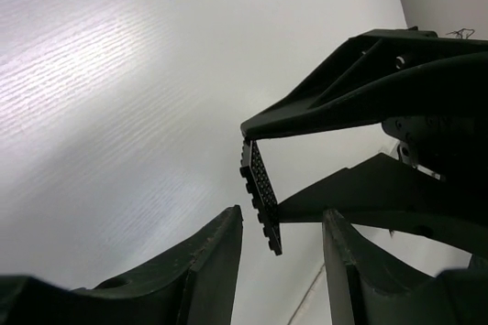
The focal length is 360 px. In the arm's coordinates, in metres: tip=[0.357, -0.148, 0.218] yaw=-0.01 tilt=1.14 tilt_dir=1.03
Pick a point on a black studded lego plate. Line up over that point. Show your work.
Black studded lego plate: at (266, 203)
Spot straight below the gripper: (95, 201)
Gap right in the image ≈ 0.014 m
Gap up in the image ≈ 0.004 m
Image right, in the arm's axes = (cos(yaw), sin(yaw)) = (cos(-0.01), sin(-0.01)) = (1.000, -0.010)
Image up, in the arm's axes = (-sin(yaw), cos(yaw)) = (0.010, 1.000)
Move = gap right · image right + gap up · image up = 0.014 · (1.000, -0.010) + 0.004 · (0.010, 1.000) = (0.014, 0.004) m
Target = tip + move = (0.357, -0.148) + (0.014, 0.004) = (0.371, -0.144) m
Distance to move = √(0.014² + 0.004²) = 0.015 m
Lined up before the move (within 0.02 m)? 0.015 < 0.02, so yes
